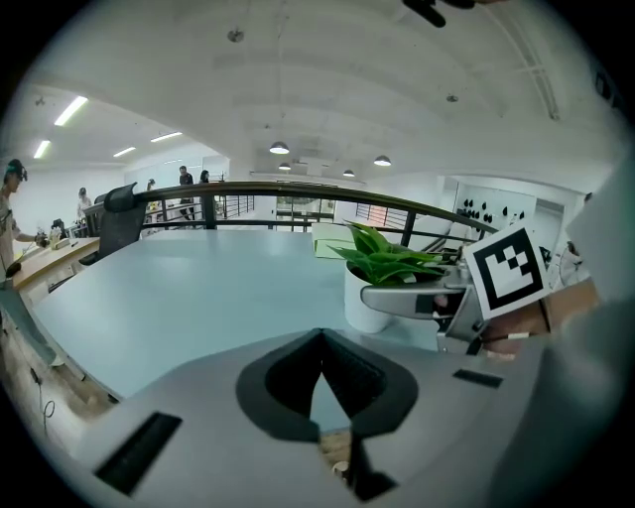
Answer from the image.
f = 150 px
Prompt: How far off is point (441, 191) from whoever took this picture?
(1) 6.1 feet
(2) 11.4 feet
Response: 2

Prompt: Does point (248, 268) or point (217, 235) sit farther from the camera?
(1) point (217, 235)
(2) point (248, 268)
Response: 1

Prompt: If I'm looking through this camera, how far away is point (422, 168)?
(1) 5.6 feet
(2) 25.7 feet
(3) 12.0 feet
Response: 3

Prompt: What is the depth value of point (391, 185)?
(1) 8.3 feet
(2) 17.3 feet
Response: 2

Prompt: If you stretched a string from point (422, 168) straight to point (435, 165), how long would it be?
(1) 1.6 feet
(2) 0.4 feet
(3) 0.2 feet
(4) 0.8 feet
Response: 1

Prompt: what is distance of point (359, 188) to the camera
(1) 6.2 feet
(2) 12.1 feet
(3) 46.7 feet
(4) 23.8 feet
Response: 4

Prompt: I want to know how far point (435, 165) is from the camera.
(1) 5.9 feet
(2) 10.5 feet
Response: 2

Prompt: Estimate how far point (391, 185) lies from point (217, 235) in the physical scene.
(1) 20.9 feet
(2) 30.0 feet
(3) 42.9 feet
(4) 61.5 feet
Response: 1

